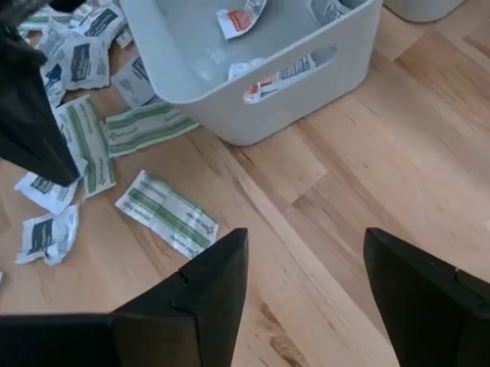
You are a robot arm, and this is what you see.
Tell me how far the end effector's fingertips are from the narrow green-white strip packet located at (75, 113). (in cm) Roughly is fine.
26
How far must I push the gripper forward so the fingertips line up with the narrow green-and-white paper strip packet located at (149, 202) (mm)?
128
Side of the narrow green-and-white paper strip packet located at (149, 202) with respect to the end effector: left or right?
left
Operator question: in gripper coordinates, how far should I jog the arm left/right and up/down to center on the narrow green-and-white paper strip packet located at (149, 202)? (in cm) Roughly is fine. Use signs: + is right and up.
-11, -4
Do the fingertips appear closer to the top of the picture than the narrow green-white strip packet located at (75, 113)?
no
